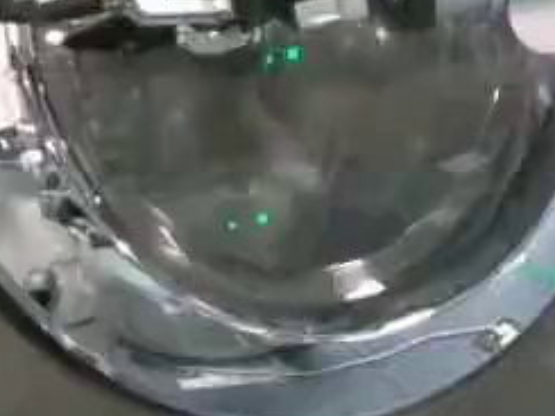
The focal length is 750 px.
Query: Where along the depth axis is the spot at (408, 209), counting from the camera?
Result: 52.5 centimeters
Query: what depth is the spot at (524, 247) at
Result: 52.5 centimeters
Query: Could you work out the distance between the spot at (408, 209) and the spot at (340, 247)?
Result: 5.7 centimeters
Query: how far past the spot at (96, 109) is the spot at (340, 247), depth-wise
Result: 6.8 centimeters
Query: What's the distance to the spot at (547, 283) from the camera position?
Result: 52.7 centimeters
